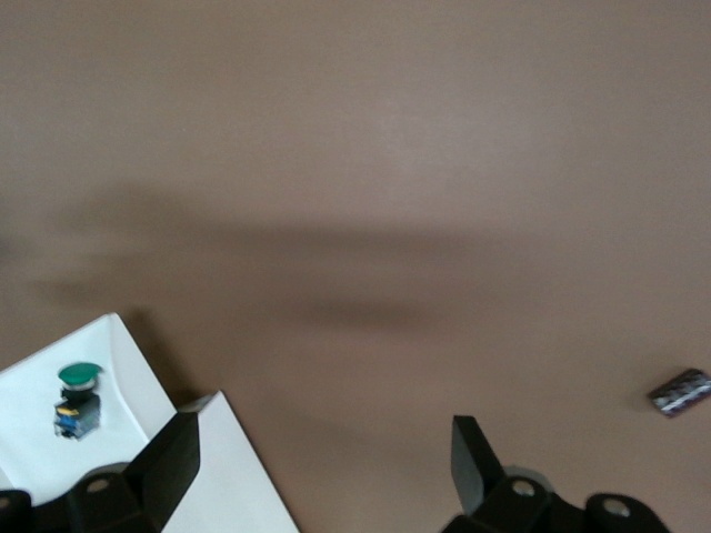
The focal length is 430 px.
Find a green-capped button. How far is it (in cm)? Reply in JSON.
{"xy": [74, 374], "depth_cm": 51.7}
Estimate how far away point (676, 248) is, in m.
0.47
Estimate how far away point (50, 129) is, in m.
0.52
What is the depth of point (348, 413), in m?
0.56
